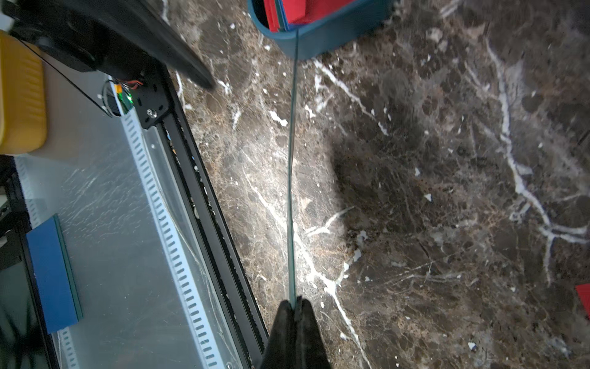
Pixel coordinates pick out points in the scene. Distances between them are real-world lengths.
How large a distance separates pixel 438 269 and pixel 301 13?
0.28 m

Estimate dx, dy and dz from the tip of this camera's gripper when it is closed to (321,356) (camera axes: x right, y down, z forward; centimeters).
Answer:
(0.8, -0.4, -3.3)

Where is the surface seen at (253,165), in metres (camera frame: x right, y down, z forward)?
(-0.056, -0.033, 0.298)

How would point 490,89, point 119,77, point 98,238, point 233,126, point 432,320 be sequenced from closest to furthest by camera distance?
point 490,89 → point 432,320 → point 233,126 → point 119,77 → point 98,238

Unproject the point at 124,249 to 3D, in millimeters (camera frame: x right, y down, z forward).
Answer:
(-315, 105, 387)

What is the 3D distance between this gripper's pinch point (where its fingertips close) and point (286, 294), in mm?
207

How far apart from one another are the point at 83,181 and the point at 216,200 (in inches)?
13.00

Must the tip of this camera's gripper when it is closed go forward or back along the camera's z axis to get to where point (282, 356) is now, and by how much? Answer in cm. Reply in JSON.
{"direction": "back", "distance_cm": 3.4}

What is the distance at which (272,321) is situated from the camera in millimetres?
291

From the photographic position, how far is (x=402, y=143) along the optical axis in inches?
9.25

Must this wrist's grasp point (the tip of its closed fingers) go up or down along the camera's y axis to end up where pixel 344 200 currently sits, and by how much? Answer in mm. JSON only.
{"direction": "up", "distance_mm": 39}

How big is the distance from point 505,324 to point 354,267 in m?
0.15

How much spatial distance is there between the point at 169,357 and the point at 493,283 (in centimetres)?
47.5

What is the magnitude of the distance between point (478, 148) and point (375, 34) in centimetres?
16.3

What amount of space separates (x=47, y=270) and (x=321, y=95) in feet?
2.27

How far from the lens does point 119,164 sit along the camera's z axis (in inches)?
15.31

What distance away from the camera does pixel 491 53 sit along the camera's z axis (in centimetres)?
20.7

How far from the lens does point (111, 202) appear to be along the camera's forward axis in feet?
1.30

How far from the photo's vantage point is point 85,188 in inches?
16.70

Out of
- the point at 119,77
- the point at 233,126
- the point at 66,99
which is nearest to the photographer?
the point at 233,126

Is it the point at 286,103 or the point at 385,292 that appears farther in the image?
the point at 286,103

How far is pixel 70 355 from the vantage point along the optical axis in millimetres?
451

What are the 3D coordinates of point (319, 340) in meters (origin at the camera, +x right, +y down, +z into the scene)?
(0.009, 0.046, 0.068)

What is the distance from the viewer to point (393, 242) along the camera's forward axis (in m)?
0.24

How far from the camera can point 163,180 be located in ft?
1.15

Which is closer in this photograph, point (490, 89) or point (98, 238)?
point (490, 89)

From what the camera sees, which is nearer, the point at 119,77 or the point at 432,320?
the point at 432,320
